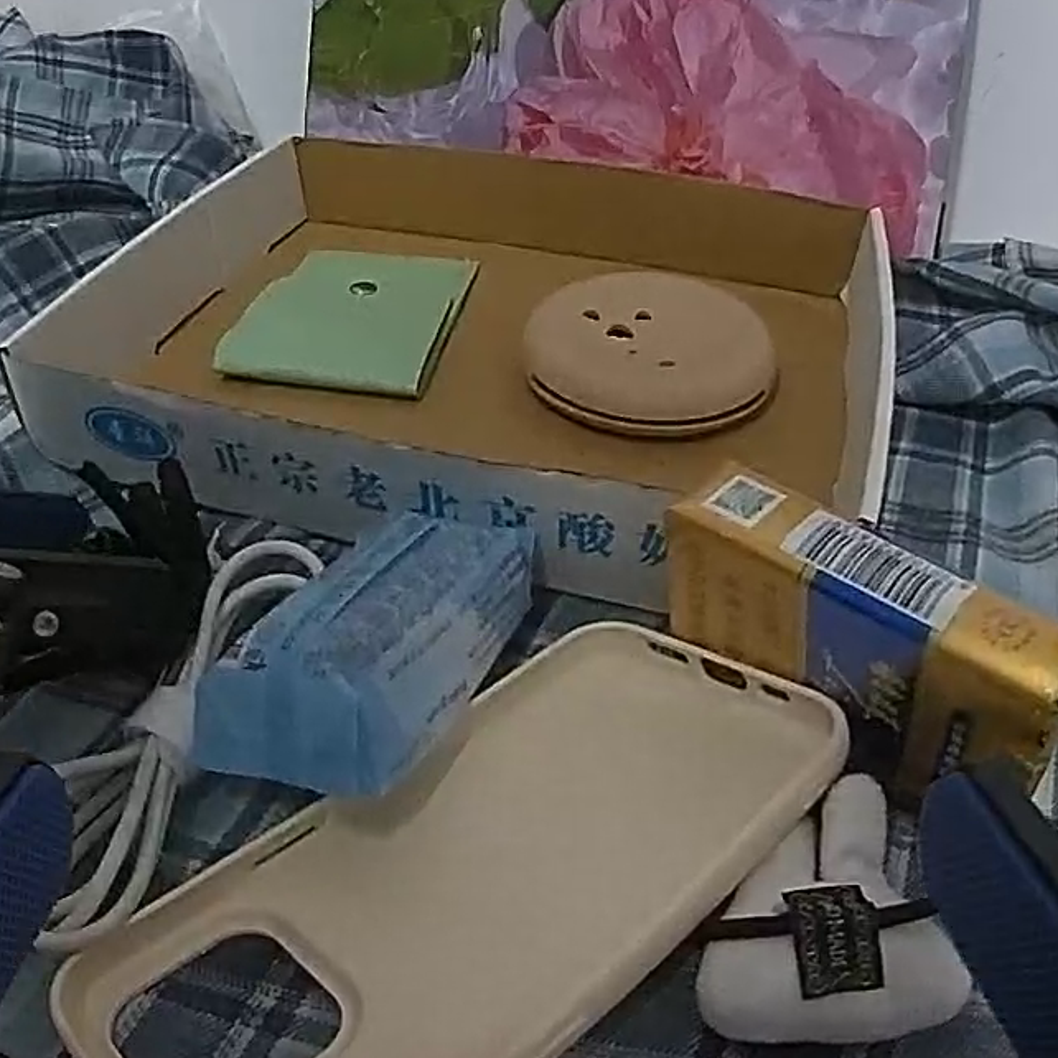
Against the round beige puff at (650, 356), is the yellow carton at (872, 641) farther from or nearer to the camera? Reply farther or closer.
closer
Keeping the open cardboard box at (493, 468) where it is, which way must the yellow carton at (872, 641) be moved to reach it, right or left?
left
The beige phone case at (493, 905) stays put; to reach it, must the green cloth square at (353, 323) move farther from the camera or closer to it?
closer
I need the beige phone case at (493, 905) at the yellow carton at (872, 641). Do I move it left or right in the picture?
right
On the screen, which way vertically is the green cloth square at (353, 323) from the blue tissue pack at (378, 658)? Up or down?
up
